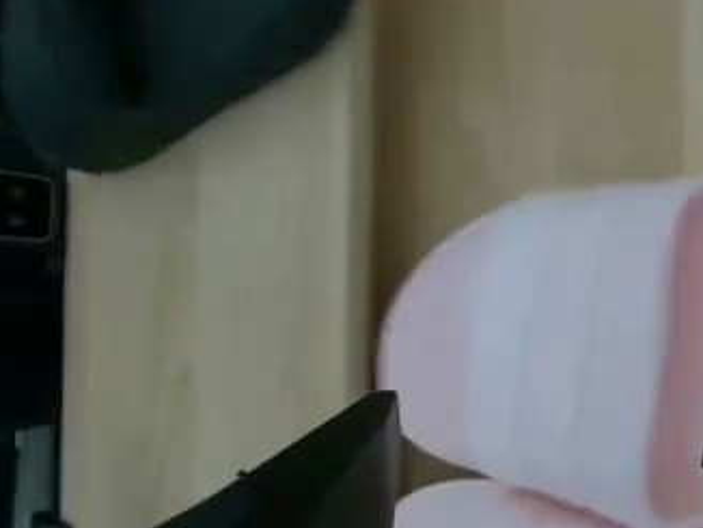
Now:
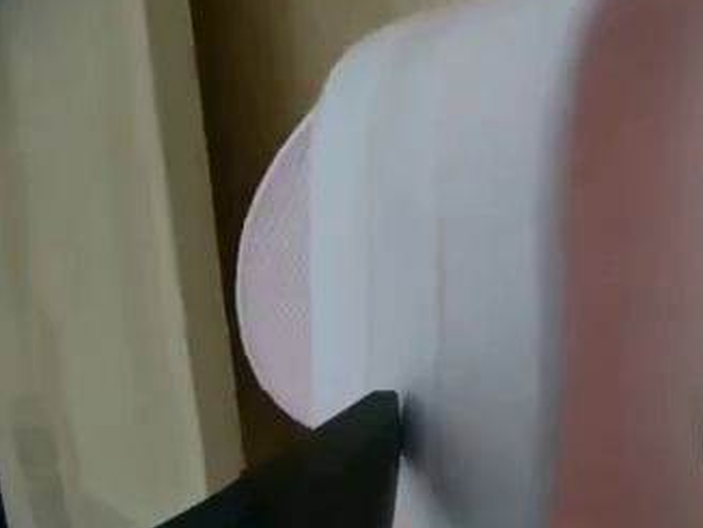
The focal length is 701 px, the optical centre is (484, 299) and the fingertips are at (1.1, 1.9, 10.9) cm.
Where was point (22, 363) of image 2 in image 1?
[139, 412]
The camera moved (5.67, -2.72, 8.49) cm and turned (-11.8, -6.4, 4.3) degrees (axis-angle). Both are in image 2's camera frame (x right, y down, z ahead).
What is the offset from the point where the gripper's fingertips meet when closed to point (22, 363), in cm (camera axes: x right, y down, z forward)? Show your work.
Match in image 1: (139, 412)
Lens distortion: small
Corrected for the turn = (139, 412) rotated by (11.8, 6.4, -4.3) degrees = (239, 286)
Parallax in x = 239 - 22 = 217 px
Pixels from centre = 239 - 484 = -245 px
Depth = (focal length · move right - pixels from centre · move ahead) / parallax = (701 · 5.67 - (-245) · 8.49) / 217 = (3974.67 - (-2080.05)) / 217 = 6054.72 / 217 = 27.9 cm
Right of the camera ≈ -18.6 cm
Down from the camera ≈ 2.6 cm
From the fingertips = (right, down, depth) - fingertips = (-18.6, 2.6, 27.9) - (1.1, 1.9, 10.9) = (-19.7, 0.7, 17.0) cm
Between the fingers? no
